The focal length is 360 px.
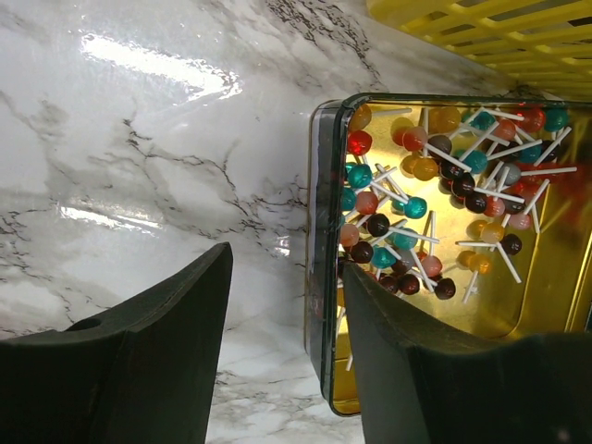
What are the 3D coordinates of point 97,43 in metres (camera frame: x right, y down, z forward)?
(-0.096, -0.087, 0.171)

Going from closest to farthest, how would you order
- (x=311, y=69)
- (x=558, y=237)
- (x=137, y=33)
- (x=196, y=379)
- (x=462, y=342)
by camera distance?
(x=462, y=342) → (x=196, y=379) → (x=137, y=33) → (x=311, y=69) → (x=558, y=237)

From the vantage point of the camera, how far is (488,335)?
0.903 ft

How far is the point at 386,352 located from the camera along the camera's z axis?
0.084 meters

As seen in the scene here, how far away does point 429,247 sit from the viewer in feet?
0.787

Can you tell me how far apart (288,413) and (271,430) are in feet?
0.058

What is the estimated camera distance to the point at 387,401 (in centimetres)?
8.4

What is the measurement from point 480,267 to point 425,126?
0.108 metres

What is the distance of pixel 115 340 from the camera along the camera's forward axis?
0.193 ft

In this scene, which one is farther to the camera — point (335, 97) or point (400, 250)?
point (400, 250)

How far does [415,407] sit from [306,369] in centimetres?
20.1

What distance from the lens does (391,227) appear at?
21.8 centimetres

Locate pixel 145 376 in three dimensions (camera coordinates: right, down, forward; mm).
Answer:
(-29, 28, 68)

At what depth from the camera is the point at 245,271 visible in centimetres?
22.1

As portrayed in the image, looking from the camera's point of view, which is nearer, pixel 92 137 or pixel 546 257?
pixel 92 137

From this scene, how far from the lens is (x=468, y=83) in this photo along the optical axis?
218 millimetres

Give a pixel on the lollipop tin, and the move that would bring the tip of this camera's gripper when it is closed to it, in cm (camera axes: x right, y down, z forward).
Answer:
[318, 277], offset (1.8, 1.0, 5.3)

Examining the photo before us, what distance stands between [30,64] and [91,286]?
0.115m
